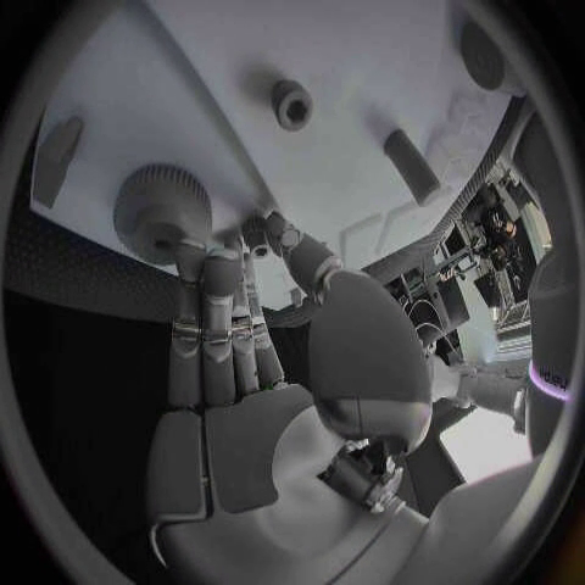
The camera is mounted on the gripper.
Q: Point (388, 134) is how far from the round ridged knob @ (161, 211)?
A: I get 13 cm.
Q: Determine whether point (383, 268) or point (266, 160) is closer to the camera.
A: Point (266, 160) is closest.
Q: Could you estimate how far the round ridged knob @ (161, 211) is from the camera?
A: It's roughly 6 cm from the lens.
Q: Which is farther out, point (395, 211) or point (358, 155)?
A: Point (395, 211) lies farther out.
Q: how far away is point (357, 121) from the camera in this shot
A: Roughly 6 cm from the viewpoint.
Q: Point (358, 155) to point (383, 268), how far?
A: Somewhere around 38 cm.
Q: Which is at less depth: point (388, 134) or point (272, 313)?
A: Point (388, 134) is the nearer one.
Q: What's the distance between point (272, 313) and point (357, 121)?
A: Roughly 36 cm.
